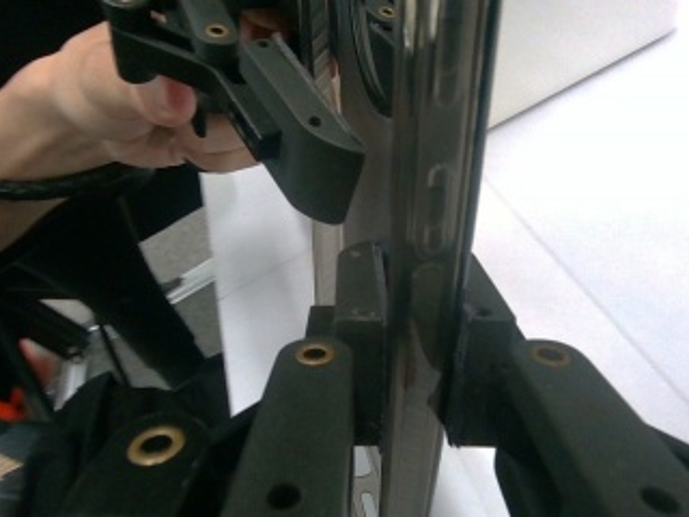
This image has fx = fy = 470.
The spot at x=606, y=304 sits 21.8cm from the camera.
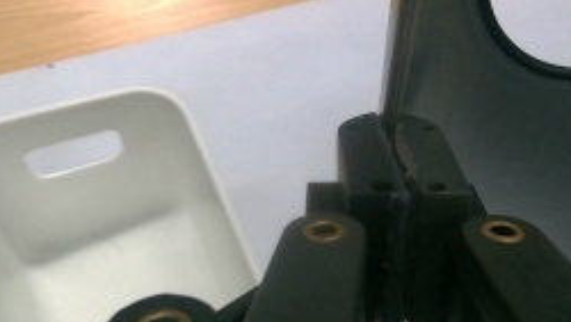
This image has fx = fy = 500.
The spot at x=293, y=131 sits 33.7cm from the camera.
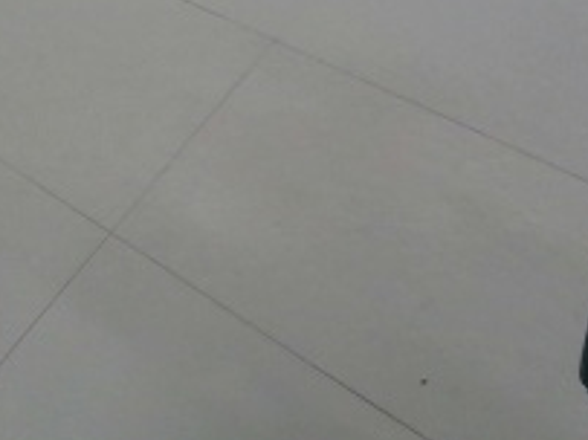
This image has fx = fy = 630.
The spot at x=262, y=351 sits 17.7cm from the camera.
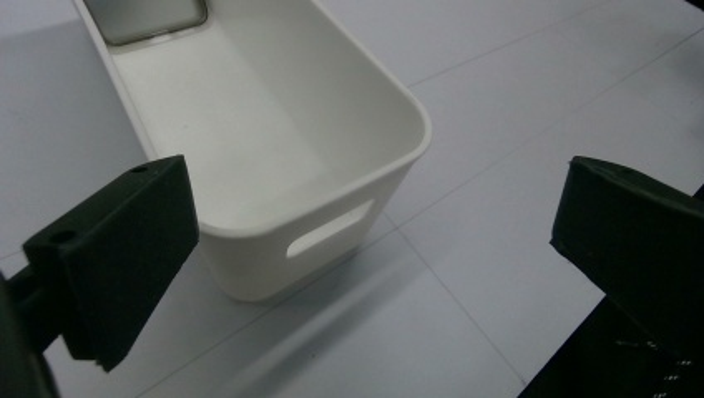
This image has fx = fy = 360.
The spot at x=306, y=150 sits 23.5cm from the camera.
